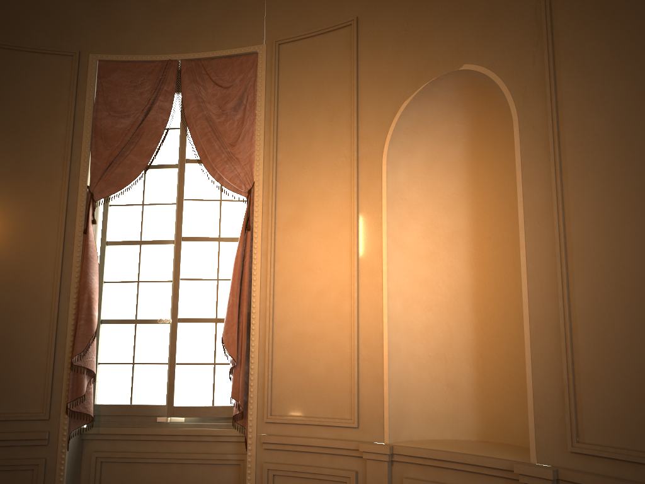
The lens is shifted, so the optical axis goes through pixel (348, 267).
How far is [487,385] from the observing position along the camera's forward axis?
351 cm

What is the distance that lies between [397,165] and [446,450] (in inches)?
72.0

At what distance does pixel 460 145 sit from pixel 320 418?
6.73ft

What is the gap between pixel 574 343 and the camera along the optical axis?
266 cm

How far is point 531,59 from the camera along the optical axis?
3.02 m

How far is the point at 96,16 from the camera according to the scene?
4.47m

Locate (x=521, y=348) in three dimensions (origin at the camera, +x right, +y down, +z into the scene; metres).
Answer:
(1.03, 0.48, 3.32)

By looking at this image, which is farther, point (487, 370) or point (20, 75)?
point (20, 75)

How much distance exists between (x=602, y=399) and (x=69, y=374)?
3.42m

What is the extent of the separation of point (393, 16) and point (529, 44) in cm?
112

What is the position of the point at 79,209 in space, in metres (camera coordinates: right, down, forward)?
(-2.03, -0.44, 4.21)

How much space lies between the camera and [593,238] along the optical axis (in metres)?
2.63

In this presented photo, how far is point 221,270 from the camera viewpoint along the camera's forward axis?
4258 millimetres

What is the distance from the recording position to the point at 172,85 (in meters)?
4.38

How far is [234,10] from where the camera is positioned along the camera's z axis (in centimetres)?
440

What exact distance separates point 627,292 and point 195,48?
11.9 ft

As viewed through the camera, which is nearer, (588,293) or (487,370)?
(588,293)

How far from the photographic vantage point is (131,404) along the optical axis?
4220mm

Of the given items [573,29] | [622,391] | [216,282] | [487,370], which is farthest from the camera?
[216,282]

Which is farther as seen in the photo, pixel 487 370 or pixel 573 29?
pixel 487 370

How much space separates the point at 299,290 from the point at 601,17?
7.79 ft

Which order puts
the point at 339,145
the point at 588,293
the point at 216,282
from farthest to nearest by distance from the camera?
1. the point at 216,282
2. the point at 339,145
3. the point at 588,293

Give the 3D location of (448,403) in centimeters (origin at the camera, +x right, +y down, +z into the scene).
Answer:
(64, 87, 358)
